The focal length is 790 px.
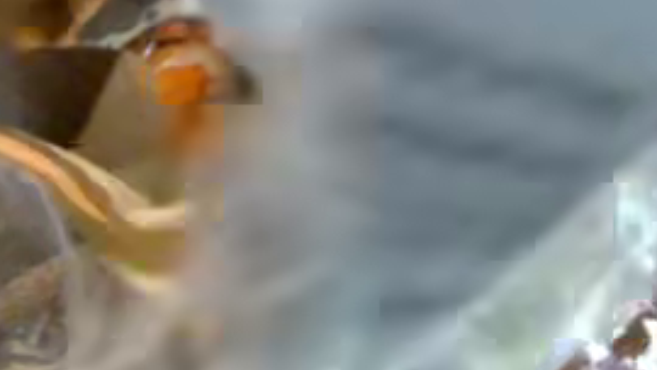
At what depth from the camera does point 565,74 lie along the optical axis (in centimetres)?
11.2

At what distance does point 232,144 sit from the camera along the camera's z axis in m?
0.12

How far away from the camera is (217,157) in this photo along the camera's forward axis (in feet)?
0.40

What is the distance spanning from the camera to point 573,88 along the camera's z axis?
0.11 meters

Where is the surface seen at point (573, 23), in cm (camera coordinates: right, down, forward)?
(3.5, -2.3, 10.9)

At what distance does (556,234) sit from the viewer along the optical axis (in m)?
0.12

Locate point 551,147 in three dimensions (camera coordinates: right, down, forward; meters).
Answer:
(0.034, -0.006, 0.117)

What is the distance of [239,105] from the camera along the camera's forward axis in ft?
0.39

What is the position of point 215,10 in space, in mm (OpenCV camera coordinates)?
(-16, -25, 116)

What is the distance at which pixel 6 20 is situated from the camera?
0.12 metres

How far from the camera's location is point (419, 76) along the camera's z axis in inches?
4.52

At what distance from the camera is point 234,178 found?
0.12m
